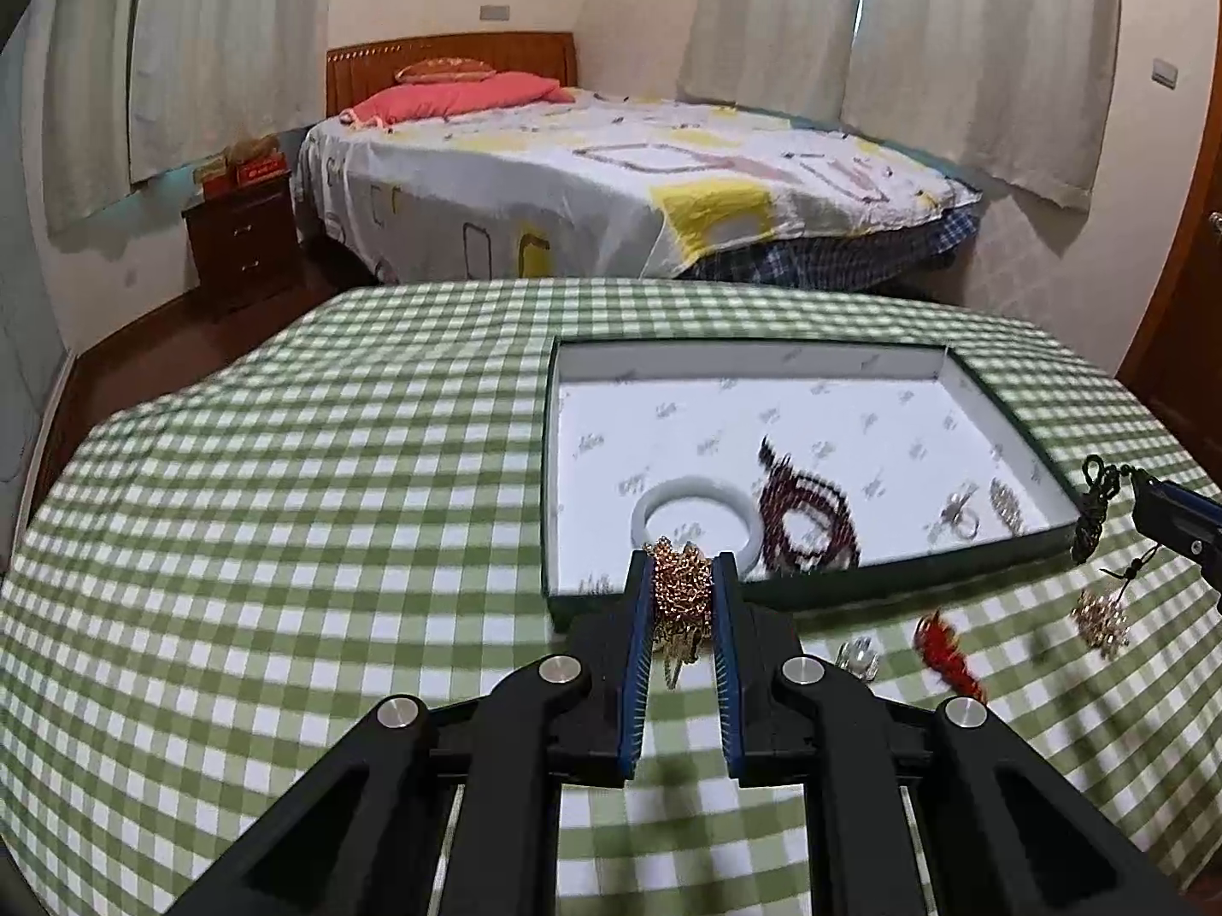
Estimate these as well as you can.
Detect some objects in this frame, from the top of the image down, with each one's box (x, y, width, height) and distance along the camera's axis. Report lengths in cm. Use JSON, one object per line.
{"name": "bed", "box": [297, 32, 681, 259], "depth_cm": 60.2}
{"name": "red pillow", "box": [395, 57, 101, 28], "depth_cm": 158.3}
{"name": "silver ring", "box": [631, 476, 132, 102], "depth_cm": 29.0}
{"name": "red tassel", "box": [914, 610, 73, 93], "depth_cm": 22.2}

